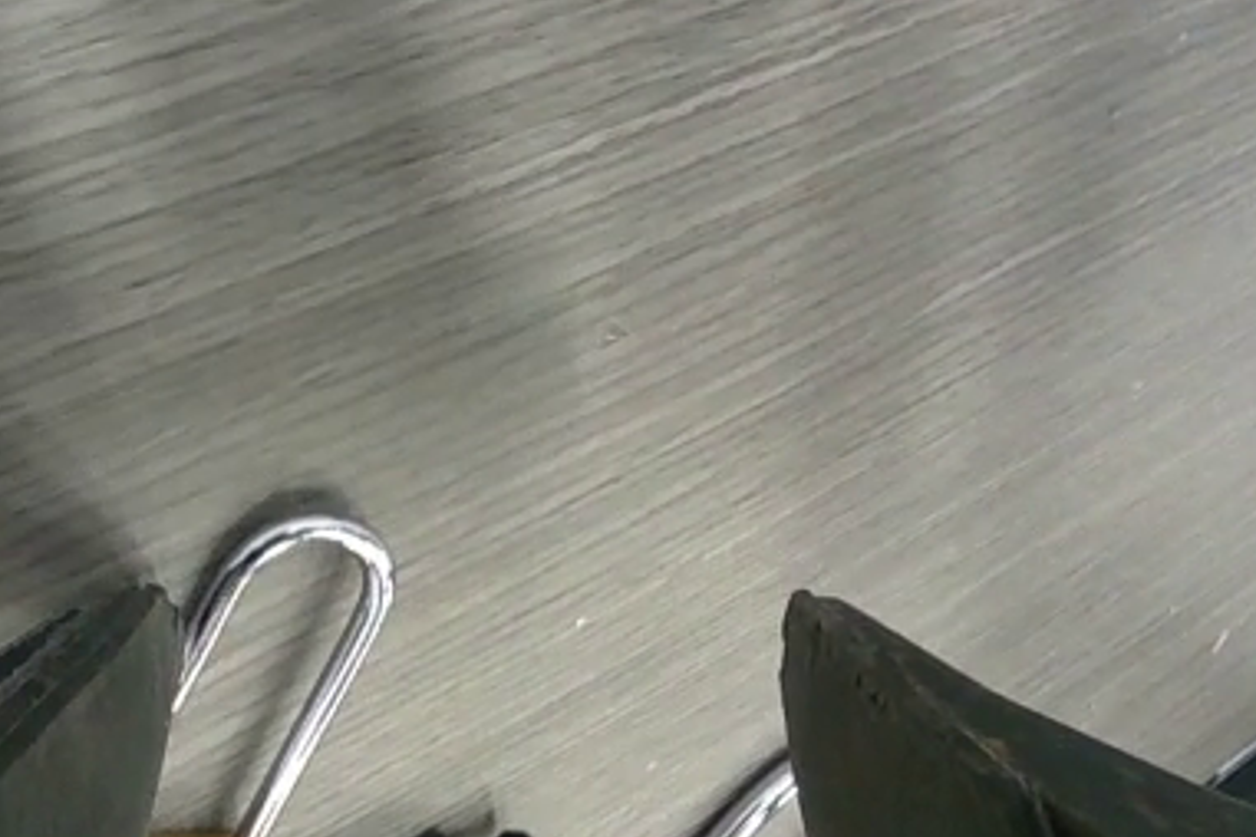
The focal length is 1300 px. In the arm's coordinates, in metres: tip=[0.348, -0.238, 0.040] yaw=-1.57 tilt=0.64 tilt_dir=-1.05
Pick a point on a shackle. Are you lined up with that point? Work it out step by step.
Shackle: pixel (271, 542)
Where the gripper would land if lowered straight down: (370, 505)
Error right in the image ≈ -0.014 m
Error up in the image ≈ 0.000 m
Image right, in the arm's axes = (cos(yaw), sin(yaw)) = (cos(-1.57), sin(-1.57)) = (0.001, -1.000)
Image up, in the arm's axes = (-sin(yaw), cos(yaw)) = (1.000, 0.001)
Move = error right · image right + error up · image up = -0.014 · (0.001, -1.000) + 0.000 · (1.000, 0.001) = (0.000, 0.014) m
New position = tip + move = (0.348, -0.238) + (0.000, 0.014) = (0.348, -0.224) m
Distance to move = √(0.000² + 0.014²) = 0.014 m
Lined up (within 0.02 m)? 0.014 < 0.02, so yes
